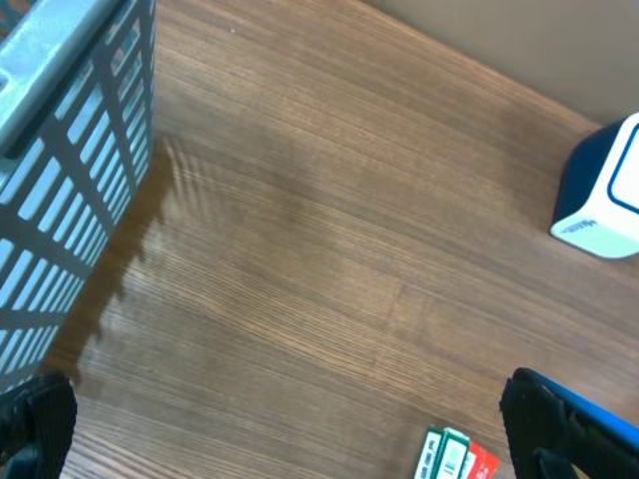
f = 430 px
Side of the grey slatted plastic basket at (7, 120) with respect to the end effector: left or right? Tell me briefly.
Going by the photo, left.
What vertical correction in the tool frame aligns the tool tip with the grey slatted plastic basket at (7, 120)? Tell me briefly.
The grey slatted plastic basket at (7, 120) is 5.1 cm up.
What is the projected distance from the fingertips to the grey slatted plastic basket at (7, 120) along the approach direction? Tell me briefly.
4.7 cm in the pointing direction.
